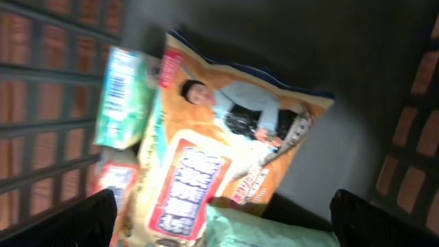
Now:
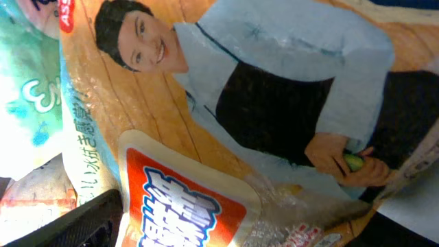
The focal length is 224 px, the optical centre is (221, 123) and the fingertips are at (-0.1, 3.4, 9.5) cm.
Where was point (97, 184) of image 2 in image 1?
[152, 157]
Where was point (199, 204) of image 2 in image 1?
[211, 161]
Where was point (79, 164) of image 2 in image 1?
[148, 147]
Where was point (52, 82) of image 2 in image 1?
[147, 107]
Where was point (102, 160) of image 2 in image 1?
[159, 145]
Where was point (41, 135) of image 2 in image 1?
[136, 130]
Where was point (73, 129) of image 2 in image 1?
[152, 129]
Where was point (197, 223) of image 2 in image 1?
[207, 173]
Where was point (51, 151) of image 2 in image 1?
[136, 140]
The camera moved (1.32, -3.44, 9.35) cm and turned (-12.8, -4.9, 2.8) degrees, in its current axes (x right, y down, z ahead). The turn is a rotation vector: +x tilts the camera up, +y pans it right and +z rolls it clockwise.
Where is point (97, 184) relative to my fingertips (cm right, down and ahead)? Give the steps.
In image 1: (152, 157)
Lens distortion: small
Without the rotation = (152, 157) rotated by (12.8, 4.9, -2.8) degrees = (174, 109)
Parallax in x = 174 - 97 = 77 px
Pixels from centre = 174 - 221 = -47 px
Depth = (focal length × move right - pixels from centre × move ahead) / parallax = (224 × 1.32 - (-47) × 9.35) / 77 = (295.68 - (-439.45)) / 77 = 735.13 / 77 = 9.5 cm
Right of the camera = (x - centre x) × depth / focal length = (97 - 221) × 9.5 / 224 = -5.3 cm
Down from the camera = (y - centre y) × depth / focal length = (184 - 123) × 9.5 / 224 = 2.6 cm
Offset = (right, down, depth) - fingertips = (-5.3, 2.6, 9.5) - (-0.1, 3.4, 9.5) = (-5.2, -0.8, 0.0) cm
Would the fingertips close on that exact spot? no
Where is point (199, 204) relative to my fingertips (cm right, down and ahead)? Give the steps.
In image 1: (211, 161)
Lens distortion: small
Without the rotation = (211, 161) rotated by (12.8, 4.9, -2.8) degrees = (231, 111)
Parallax in y = 111 - 204 = -93 px
Pixels from centre = 111 - 123 = -12 px
Depth = (focal length × move down - pixels from centre × move ahead) / parallax = (224 × (-3.44) - (-12) × 9.35) / (-93) = (-770.56 - (-112.2)) / (-93) = -658.36 / (-93) = 7.1 cm
Right of the camera = (x - centre x) × depth / focal length = (199 - 221) × 7.1 / 224 = -0.7 cm
Down from the camera = (y - centre y) × depth / focal length = (204 - 123) × 7.1 / 224 = 2.6 cm
Offset = (right, down, depth) - fingertips = (-0.7, 2.6, 7.1) - (-0.1, 3.4, 9.5) = (-0.6, -0.8, -2.4) cm
Would the fingertips close on that exact spot? maybe
